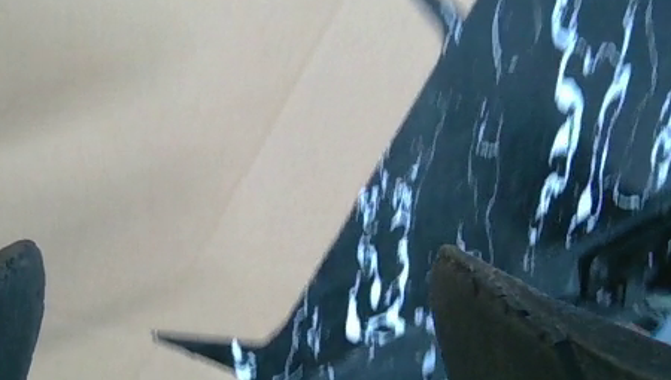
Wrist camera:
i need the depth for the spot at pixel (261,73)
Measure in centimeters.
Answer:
24.4 cm or so.
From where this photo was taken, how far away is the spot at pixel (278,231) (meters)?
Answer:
It's 0.280 m away.
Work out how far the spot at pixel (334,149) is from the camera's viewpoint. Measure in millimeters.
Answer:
281 mm from the camera.
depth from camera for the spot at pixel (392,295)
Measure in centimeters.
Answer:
Depth: 34.5 cm.
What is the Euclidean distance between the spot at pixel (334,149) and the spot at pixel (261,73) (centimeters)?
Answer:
My estimate is 5.3 cm.
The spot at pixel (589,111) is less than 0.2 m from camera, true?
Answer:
No.
